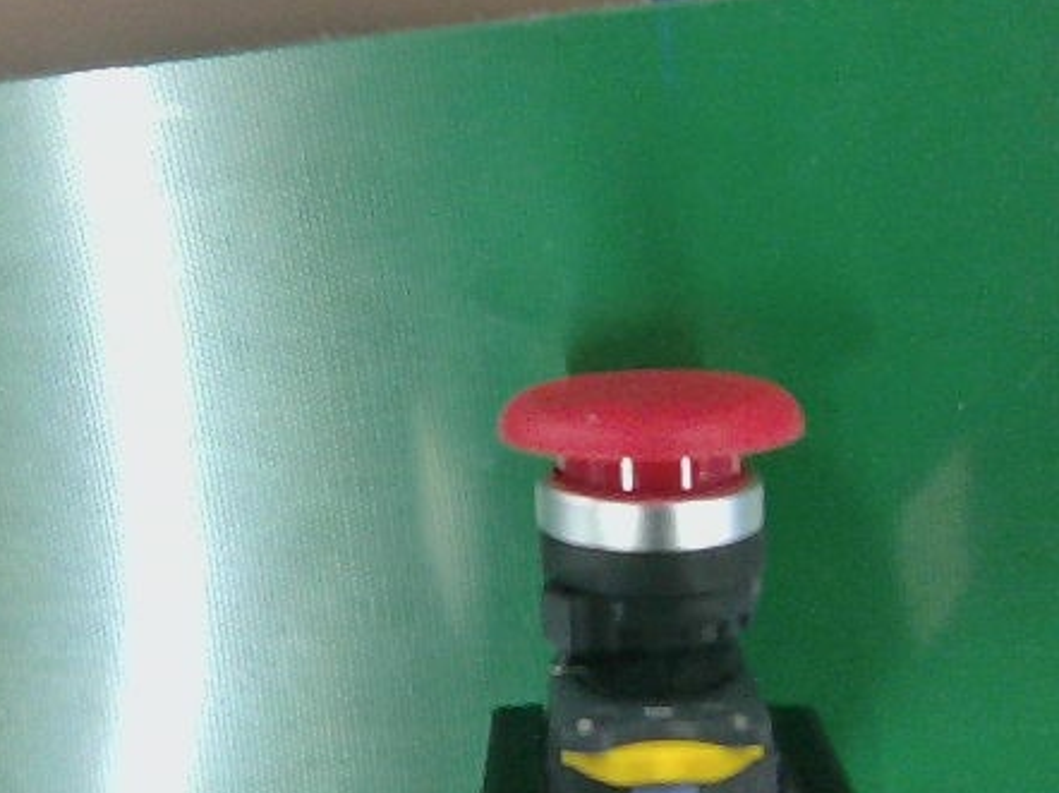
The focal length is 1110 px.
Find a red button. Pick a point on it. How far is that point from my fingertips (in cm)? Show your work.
Where the fingertips would meet: at (652, 772), depth ≈ 16.0 cm
Red button: at (621, 432), depth ≈ 13.9 cm
Forward = object depth - fingertip depth = 13.9 - 16.0 = -2.1 cm
Right of the fingertips ≈ -0.5 cm
Down from the fingertips ≈ -5.0 cm
Distance = √(forward² + right² + down²) = √((-2.1)² + (-0.5)² + (-5.0)²) = 5.4 cm
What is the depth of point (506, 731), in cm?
14.8
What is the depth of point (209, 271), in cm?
16.3
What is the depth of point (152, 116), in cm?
15.9
